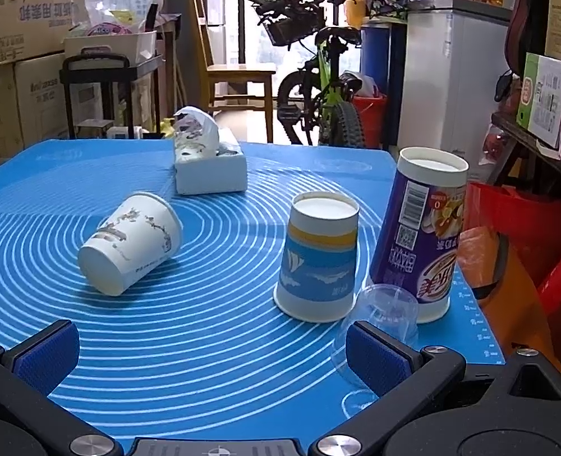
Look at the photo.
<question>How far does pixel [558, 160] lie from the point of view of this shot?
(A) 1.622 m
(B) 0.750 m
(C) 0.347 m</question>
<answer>(B) 0.750 m</answer>
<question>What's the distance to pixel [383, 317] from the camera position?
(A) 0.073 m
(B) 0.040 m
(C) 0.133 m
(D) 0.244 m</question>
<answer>(D) 0.244 m</answer>
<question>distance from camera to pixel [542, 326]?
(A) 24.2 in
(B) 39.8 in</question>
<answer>(A) 24.2 in</answer>
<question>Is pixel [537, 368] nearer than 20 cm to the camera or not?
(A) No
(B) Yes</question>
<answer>(B) Yes</answer>
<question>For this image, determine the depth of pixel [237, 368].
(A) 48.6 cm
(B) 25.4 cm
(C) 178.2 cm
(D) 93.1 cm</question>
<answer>(B) 25.4 cm</answer>
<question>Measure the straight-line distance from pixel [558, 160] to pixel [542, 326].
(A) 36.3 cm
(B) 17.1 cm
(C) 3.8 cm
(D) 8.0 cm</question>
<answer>(A) 36.3 cm</answer>
